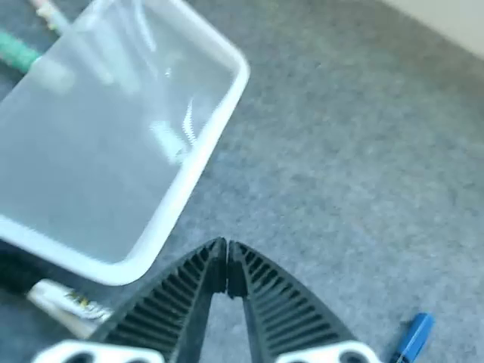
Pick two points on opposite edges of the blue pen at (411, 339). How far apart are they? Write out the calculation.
Real size ≈ 1.4 cm
Edge pixels: (405, 336), (422, 346)
Size in pixels = √((422 − 405)² + (346 − 336)²) = 20 px
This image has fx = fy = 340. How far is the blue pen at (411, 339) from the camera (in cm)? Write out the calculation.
Depth = focal length × real size ÷ size in pixels = 340 × 1.4 ÷ 20 = 23.8 cm
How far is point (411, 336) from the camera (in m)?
0.252
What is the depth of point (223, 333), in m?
0.220
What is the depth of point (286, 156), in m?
0.280
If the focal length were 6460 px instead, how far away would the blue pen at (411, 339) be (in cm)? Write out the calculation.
Depth = focal length × real size ÷ size in pixels = 6460 × 1.4 ÷ 20 = 452.2 cm
